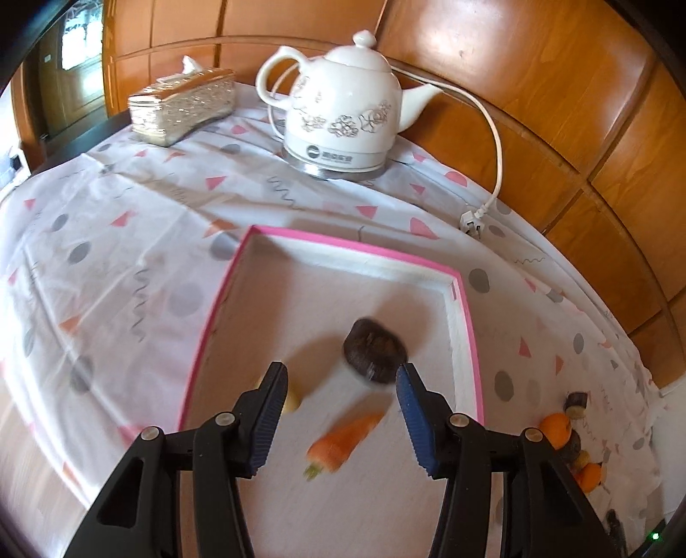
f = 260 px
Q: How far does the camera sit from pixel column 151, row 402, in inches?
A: 5.2 inches.
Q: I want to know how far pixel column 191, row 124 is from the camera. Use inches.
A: 12.1 inches.
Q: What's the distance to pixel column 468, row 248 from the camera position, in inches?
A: 10.3 inches.
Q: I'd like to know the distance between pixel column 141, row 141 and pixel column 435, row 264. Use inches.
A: 19.4 inches.
